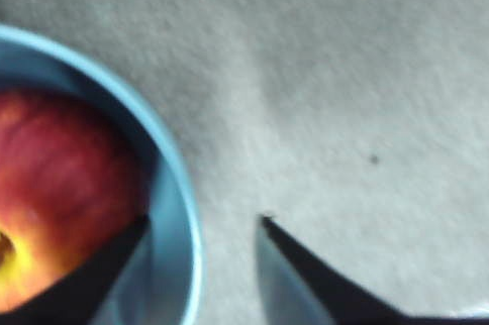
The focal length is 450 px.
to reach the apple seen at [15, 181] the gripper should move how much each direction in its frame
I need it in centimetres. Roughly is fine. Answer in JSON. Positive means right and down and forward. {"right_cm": -5, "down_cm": -2, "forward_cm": -1}
